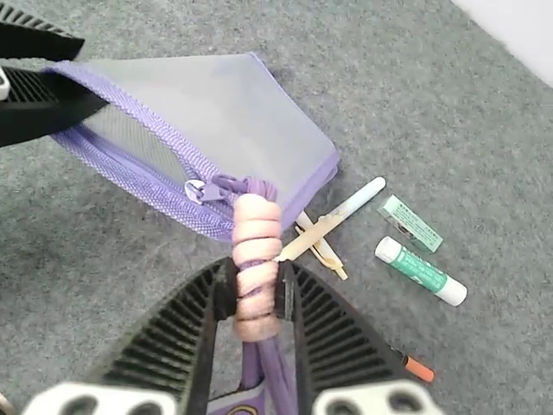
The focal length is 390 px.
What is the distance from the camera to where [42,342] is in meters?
0.263

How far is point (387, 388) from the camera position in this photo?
76 millimetres

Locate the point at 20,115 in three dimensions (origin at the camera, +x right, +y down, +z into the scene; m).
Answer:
(-0.099, -0.035, 0.146)

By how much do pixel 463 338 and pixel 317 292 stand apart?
0.914ft

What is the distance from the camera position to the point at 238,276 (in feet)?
0.407

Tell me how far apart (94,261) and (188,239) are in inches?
2.67

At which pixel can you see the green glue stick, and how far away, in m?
(422, 271), 0.323 m

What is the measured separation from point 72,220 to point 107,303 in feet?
0.219

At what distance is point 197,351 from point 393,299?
27.1cm

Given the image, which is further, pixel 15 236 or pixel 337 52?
pixel 337 52

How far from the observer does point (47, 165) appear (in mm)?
295

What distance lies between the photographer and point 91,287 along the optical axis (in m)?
0.279

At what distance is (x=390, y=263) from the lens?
326 mm

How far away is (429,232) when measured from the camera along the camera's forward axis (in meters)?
0.338

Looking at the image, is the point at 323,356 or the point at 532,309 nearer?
the point at 323,356

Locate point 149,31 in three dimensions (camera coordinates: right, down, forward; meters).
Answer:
(-0.119, -0.156, 0.346)

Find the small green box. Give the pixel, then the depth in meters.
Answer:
[411, 224], 0.337 meters

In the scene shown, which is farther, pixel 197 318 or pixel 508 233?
pixel 508 233

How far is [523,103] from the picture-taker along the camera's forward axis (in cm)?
42.8
